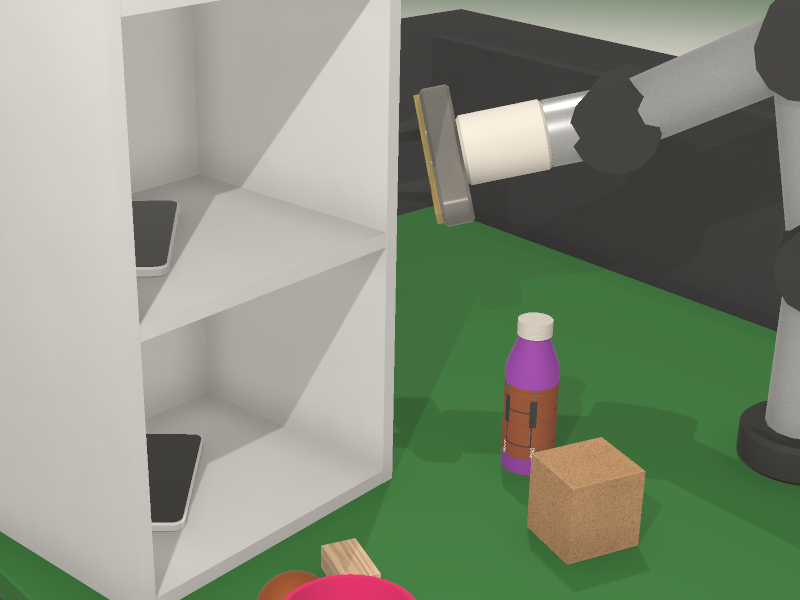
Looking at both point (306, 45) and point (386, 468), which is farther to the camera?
point (386, 468)

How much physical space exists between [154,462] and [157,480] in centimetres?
3.0

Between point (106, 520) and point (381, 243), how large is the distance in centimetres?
29.8

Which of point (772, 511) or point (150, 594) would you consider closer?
point (150, 594)

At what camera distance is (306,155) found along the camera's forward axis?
110.2 cm

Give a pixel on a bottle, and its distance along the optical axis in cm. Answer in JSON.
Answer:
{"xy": [530, 393], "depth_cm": 114.2}

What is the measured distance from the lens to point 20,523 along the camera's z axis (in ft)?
3.445

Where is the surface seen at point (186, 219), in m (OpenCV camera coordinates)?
(-0.172, -0.065, 1.087)

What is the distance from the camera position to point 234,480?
113.1cm

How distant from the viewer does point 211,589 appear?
1008 millimetres

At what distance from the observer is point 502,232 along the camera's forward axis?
1744mm

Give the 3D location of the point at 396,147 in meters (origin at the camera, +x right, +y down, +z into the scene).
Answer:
(-0.003, -0.118, 1.048)

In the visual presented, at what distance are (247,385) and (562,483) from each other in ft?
1.117

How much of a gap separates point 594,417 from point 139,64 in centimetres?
52.6

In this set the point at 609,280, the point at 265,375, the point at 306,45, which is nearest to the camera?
the point at 306,45

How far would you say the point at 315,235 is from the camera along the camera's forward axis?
105.8 centimetres

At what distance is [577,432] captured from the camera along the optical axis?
4.090ft

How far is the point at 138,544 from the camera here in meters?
0.946
